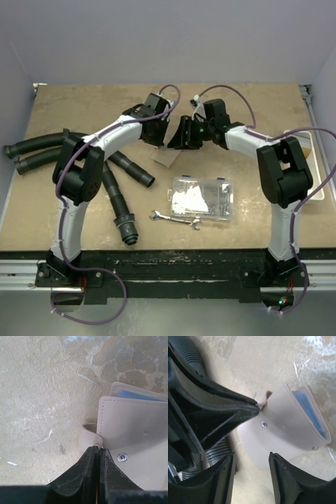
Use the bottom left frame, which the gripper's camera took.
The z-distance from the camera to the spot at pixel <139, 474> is 0.167 meters.
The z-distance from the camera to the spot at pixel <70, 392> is 0.170 meters.
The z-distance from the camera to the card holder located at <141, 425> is 0.151 meters.
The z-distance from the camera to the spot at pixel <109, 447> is 0.158 meters.
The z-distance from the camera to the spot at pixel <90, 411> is 0.173 meters.
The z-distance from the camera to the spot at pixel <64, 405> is 0.174 meters.
